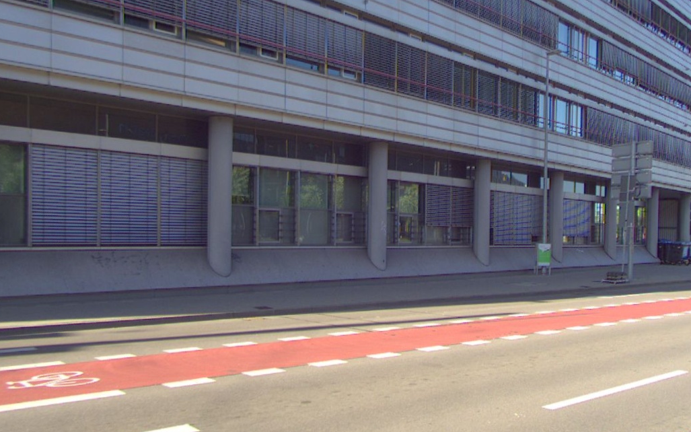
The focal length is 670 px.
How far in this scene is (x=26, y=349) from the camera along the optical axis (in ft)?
29.9

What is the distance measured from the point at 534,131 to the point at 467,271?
6.59 m

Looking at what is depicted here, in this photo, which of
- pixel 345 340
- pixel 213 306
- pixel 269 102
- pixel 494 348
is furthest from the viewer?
pixel 269 102

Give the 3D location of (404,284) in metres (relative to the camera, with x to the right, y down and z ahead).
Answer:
(1.74, 1.97, 19.78)

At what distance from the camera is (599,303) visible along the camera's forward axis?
16.6 m

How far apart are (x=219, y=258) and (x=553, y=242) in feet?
58.5

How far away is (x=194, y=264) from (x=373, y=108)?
7162 mm

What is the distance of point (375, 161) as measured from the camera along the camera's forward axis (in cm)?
2105

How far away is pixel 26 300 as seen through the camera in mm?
13454

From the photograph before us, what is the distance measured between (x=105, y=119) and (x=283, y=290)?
5.87 metres

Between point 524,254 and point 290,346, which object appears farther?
point 524,254

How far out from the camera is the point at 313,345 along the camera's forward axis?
966 centimetres

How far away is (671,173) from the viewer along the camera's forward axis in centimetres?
3772

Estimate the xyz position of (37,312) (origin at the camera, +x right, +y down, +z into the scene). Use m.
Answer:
(-5.65, 1.71, 12.17)

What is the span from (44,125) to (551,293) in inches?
569

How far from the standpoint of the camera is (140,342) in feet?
32.8

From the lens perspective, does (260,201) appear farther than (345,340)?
Yes

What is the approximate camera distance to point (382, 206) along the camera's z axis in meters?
21.0

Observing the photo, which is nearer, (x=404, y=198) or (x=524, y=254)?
(x=404, y=198)

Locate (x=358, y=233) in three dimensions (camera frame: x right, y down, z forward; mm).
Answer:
(411, 540, 21517)

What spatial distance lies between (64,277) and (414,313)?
748 cm

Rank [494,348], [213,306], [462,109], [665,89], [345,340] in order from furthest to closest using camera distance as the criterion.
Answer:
[665,89], [462,109], [213,306], [345,340], [494,348]

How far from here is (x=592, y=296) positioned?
18.9m
